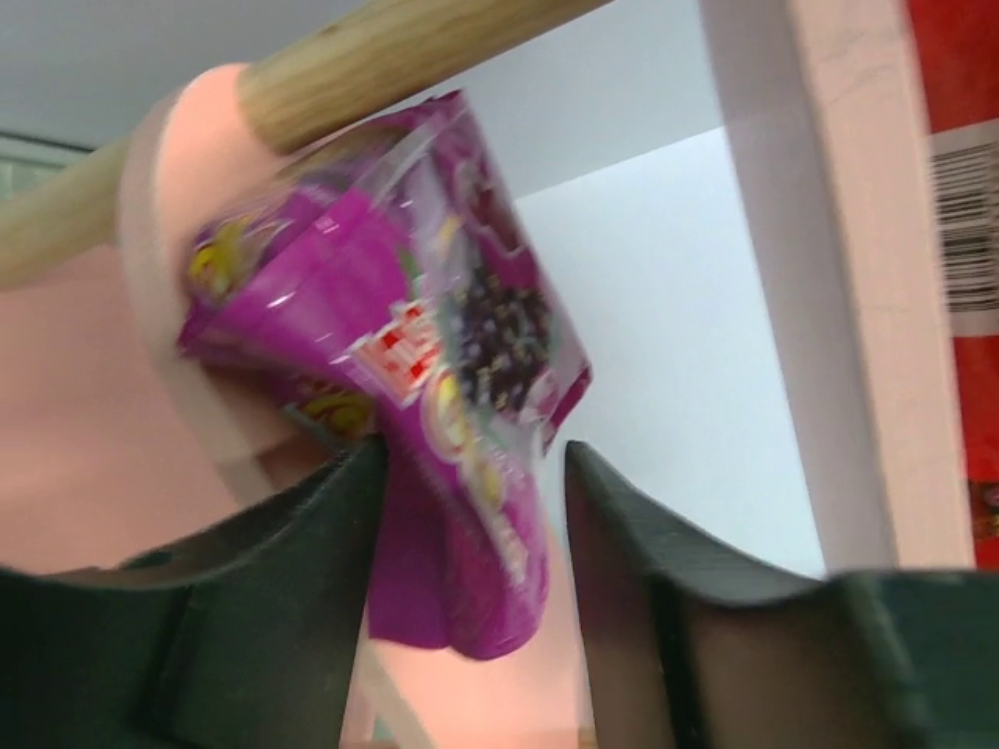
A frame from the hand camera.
[request] Is the purple bag at (380, 281) on the gripper's line, within 17 millimeters? (Y/N)
[reply] N.
[request] Going 70 millimeters along the direction the fingers point: short of the purple bag at (380, 281) still? (Y/N)
[reply] N.
